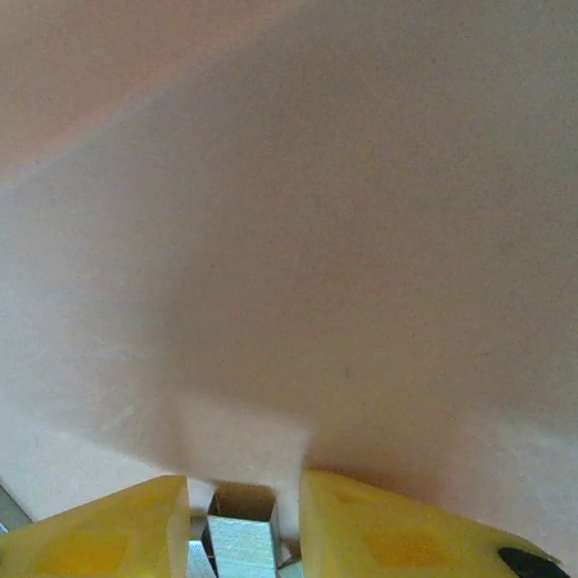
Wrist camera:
tell me up or down in the wrist image to point at the staples @ (245, 561)
Answer in JSON.
=> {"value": "down"}
How far is the staples @ (245, 561) from me, looking through this camera? I need it in cm. Answer in JSON.
=> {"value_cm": 10.1}
